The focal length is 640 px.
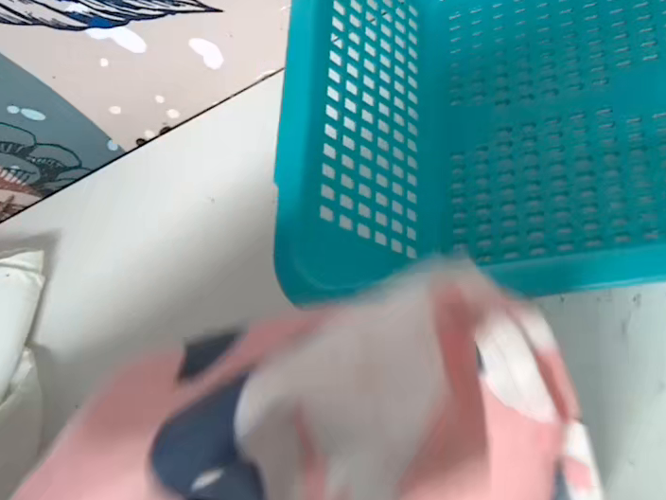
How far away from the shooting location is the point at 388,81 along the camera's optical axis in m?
0.365

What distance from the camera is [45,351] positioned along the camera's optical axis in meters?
0.505

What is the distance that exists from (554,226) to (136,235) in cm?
30.7

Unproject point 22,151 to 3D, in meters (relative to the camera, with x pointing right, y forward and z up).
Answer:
(-0.238, 0.549, 0.076)

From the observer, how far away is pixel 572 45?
36.4cm

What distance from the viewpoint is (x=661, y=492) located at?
0.282m

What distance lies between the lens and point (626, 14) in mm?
353

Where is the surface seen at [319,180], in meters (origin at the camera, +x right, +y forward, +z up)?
(-0.004, 0.307, 0.032)

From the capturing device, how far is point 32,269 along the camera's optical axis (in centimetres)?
50.8

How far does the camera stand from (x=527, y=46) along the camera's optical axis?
1.246ft

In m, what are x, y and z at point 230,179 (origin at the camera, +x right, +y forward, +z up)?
(-0.068, 0.473, 0.049)

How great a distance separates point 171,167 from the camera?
505 mm

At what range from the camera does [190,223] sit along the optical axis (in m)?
0.478
